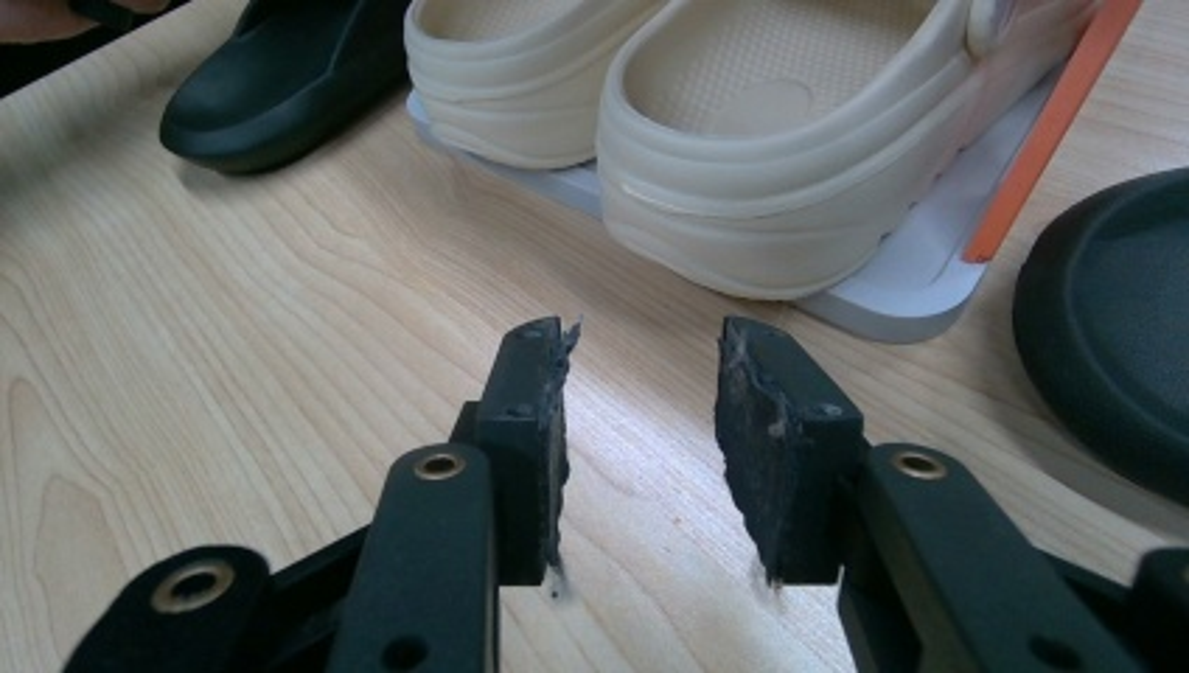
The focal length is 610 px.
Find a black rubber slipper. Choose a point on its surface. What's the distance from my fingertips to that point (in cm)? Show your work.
Where the fingertips would meet: pixel (641, 371), depth ≈ 11.2 cm
Black rubber slipper: pixel (307, 63), depth ≈ 28.3 cm
Forward = object depth − fingertip depth = 28.3 − 11.2 = 17.1 cm
Right of the fingertips ≈ -14.2 cm
Down from the fingertips ≈ -13.4 cm
Total distance = √(forward² + right² + down²) = √(17.1² + (-14.2)² + (-13.4)²) = 26.0 cm
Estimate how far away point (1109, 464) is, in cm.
14.4
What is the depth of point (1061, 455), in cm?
15.1
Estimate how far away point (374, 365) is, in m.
0.205
